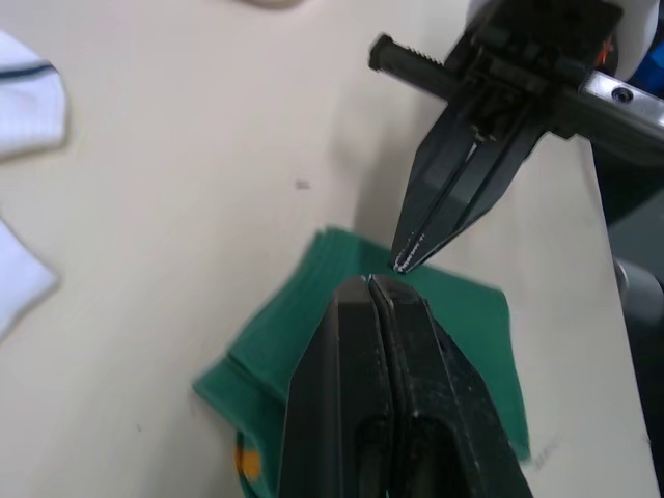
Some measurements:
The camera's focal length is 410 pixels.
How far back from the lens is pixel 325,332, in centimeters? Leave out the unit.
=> 7
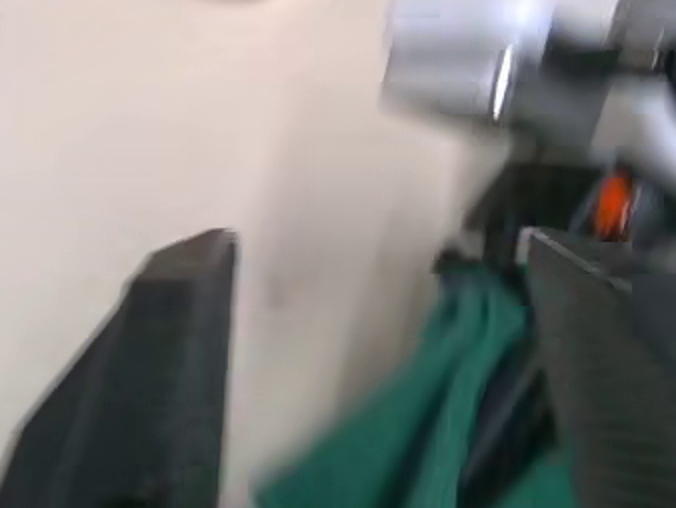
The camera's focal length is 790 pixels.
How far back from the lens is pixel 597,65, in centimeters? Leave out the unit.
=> 20
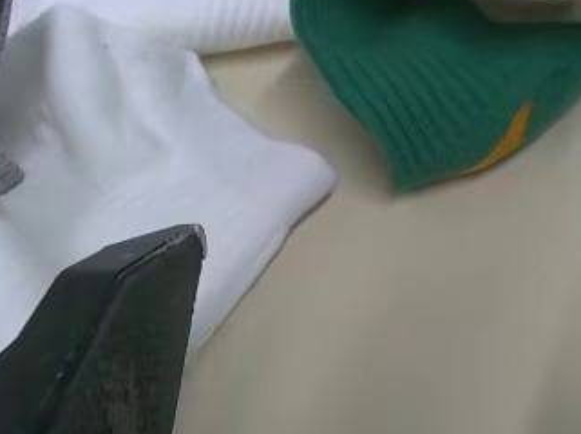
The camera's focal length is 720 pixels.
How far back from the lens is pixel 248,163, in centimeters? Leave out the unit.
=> 19
